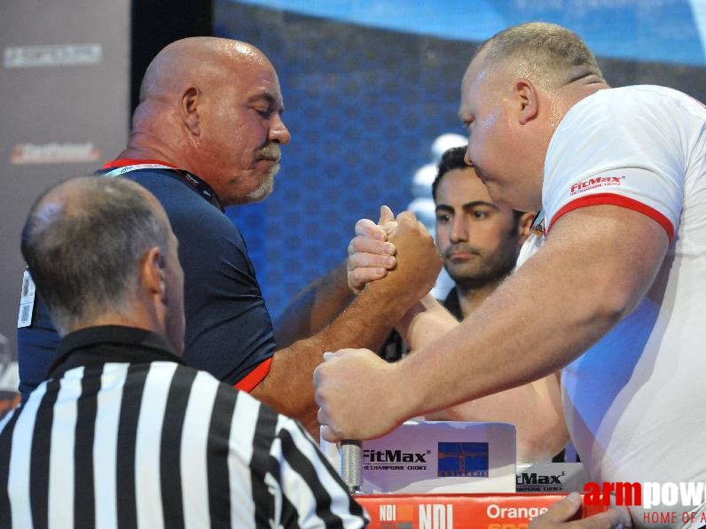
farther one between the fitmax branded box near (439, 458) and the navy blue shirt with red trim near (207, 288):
the navy blue shirt with red trim
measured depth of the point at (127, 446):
1.66 m
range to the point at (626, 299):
1.68 m
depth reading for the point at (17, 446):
1.69 m
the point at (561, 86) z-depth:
2.08 m
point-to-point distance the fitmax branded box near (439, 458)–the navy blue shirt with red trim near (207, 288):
0.53 m
